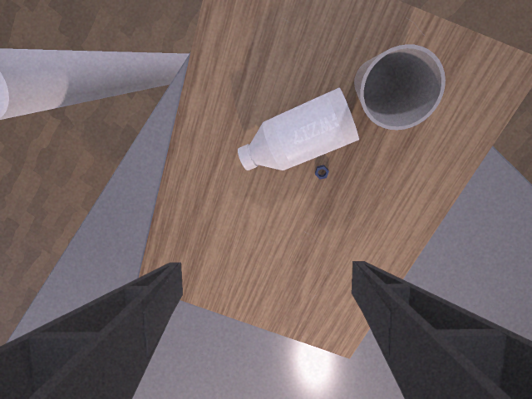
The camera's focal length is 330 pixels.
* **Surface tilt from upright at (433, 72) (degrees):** 6
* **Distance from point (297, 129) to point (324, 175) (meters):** 0.096
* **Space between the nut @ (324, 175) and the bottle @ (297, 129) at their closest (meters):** 0.027
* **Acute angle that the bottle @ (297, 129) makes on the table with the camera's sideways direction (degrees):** 25
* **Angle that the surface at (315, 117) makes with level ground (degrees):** 32
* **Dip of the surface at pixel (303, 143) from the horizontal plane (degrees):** 8
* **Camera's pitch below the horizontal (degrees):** 66
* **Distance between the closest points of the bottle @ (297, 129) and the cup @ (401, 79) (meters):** 0.013
